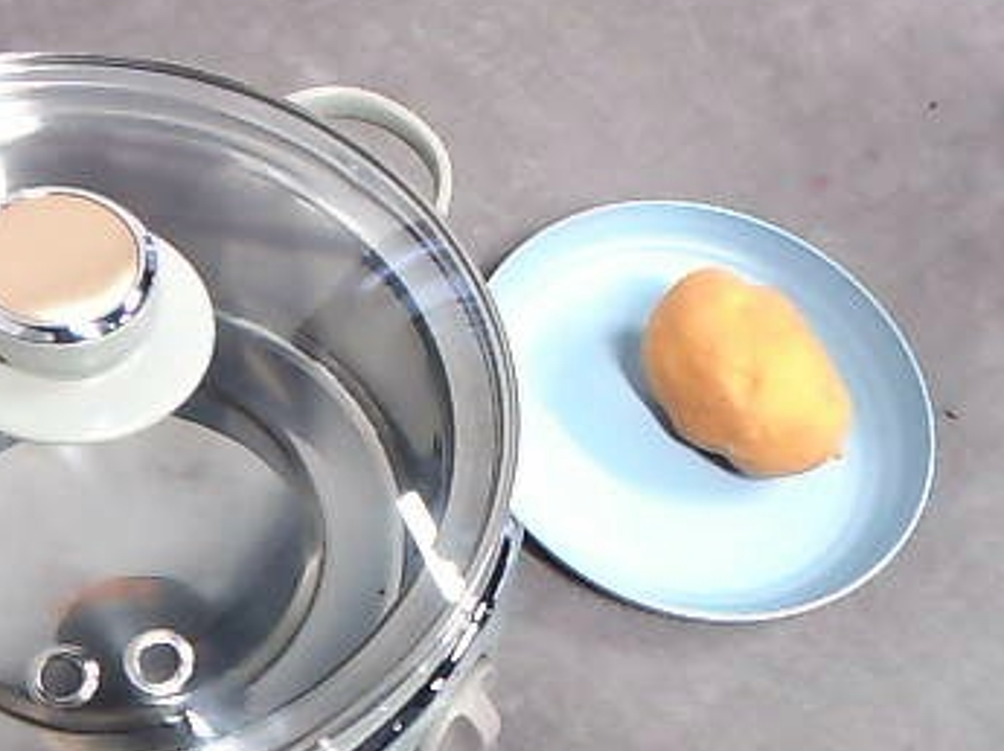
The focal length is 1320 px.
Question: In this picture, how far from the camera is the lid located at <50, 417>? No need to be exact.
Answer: 33 centimetres

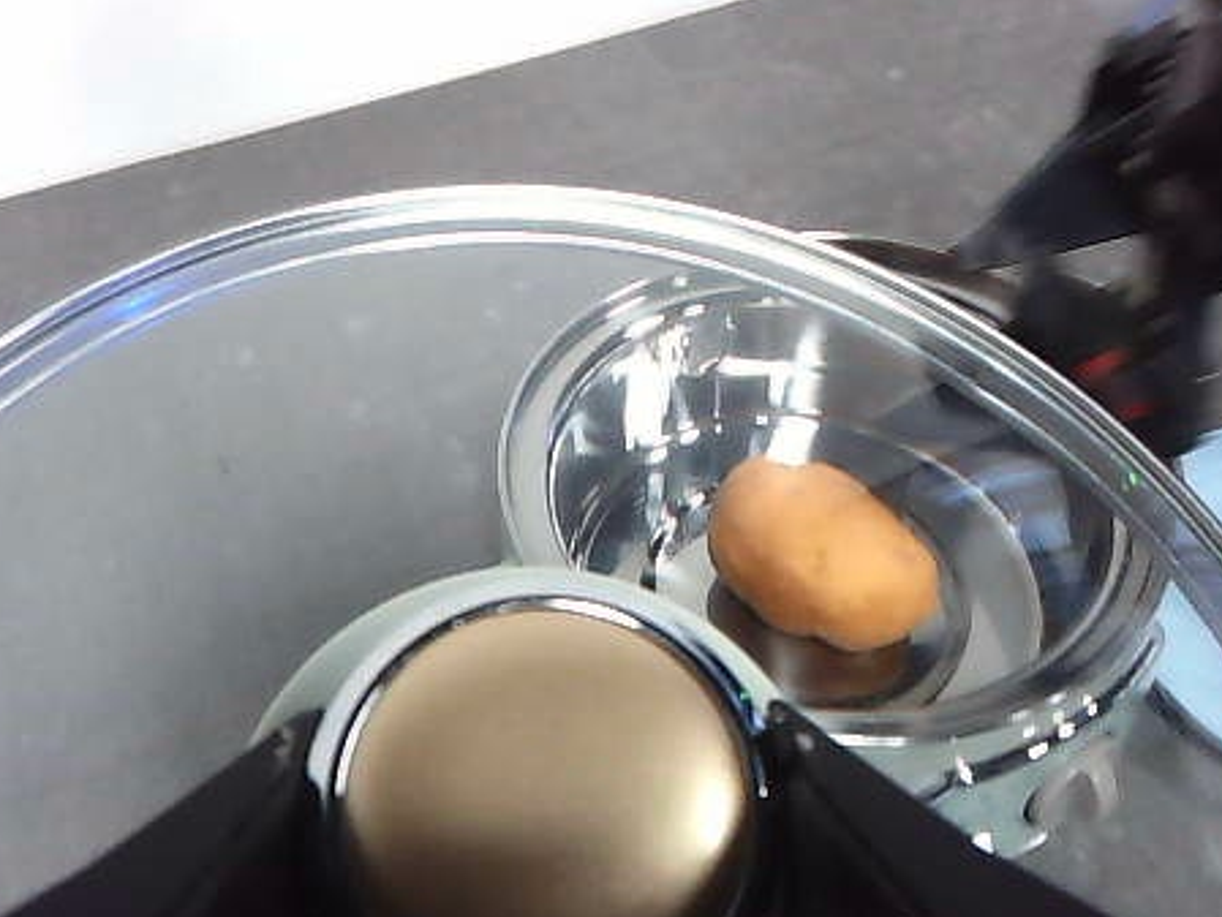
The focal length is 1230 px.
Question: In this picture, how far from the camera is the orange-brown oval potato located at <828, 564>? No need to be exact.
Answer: 47 centimetres

